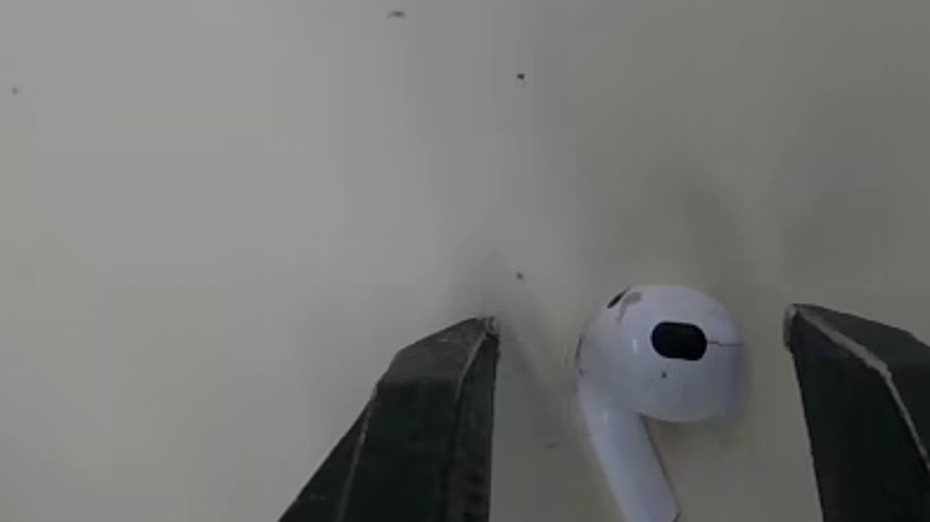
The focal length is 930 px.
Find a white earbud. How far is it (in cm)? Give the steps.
Position in the image: (658, 354)
Endpoints: (605, 475), (696, 292)
Size in pixels = √((696 − 605)² + (475 − 292)²) = 204 px
True size ≈ 2.3 cm
Depth = focal length × true size / size in pixels = 930 × 2.3 / 204 = 10.5 cm
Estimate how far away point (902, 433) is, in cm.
7.0
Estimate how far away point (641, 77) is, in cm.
10.1
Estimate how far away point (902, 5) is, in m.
0.10
